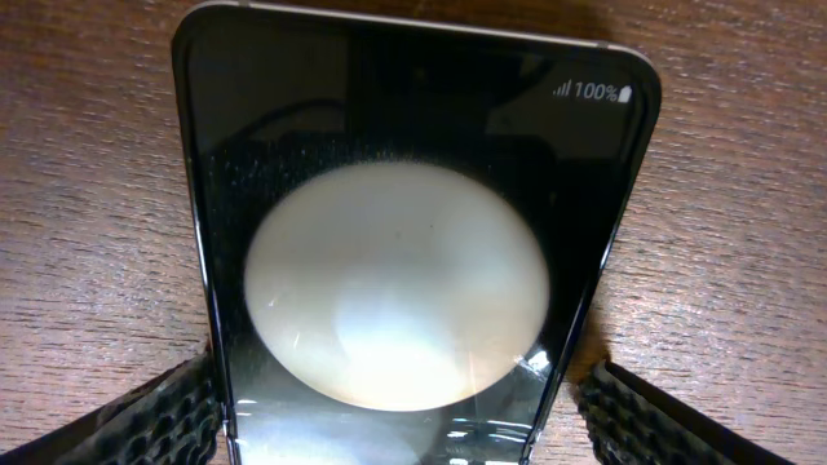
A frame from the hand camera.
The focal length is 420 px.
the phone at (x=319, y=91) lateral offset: left 1.4 cm
